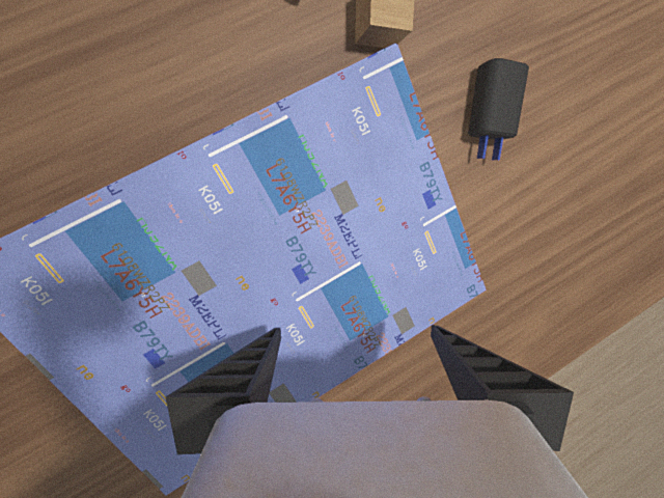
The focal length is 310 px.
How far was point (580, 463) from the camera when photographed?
60.54 inches

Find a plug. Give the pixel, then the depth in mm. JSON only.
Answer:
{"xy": [497, 103], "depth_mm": 199}

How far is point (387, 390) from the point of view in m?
0.248

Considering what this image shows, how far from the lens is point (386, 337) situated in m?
0.205

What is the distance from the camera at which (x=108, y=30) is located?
0.156 m

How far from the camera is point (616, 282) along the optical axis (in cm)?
29.1

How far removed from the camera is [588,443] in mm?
1522

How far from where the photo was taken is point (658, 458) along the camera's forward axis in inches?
67.52

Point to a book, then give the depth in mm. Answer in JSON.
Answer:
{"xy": [244, 259], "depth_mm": 170}

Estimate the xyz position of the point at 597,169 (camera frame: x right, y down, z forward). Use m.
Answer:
(0.221, -0.066, 0.257)

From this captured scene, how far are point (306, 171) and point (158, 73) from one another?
9.5 cm

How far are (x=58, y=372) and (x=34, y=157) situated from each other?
0.366ft

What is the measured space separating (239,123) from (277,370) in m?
0.142

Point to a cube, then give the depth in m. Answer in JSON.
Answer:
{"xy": [383, 22], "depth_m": 0.166}

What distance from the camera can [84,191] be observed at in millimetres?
168

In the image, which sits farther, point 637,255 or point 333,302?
point 637,255

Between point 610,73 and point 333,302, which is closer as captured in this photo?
point 333,302

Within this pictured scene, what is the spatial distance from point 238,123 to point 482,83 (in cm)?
16.0

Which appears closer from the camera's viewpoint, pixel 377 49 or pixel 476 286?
pixel 377 49

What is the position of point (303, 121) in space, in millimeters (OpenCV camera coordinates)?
(-15, -67, 163)
